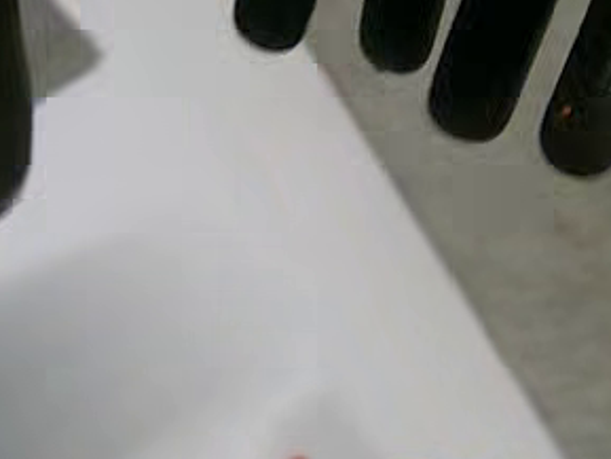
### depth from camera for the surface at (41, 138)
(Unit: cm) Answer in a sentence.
The surface at (41, 138) sits about 41.8 centimetres away.

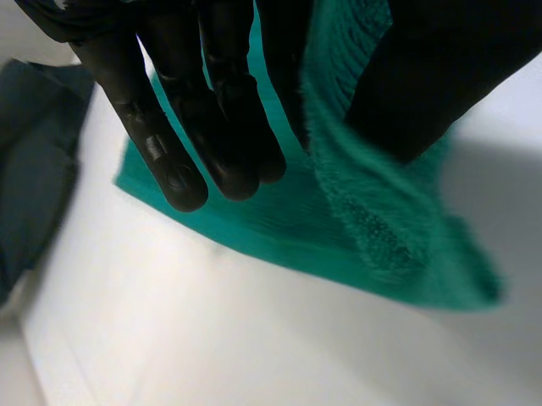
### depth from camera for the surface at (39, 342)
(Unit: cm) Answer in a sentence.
The surface at (39, 342) sits about 39.9 centimetres away.

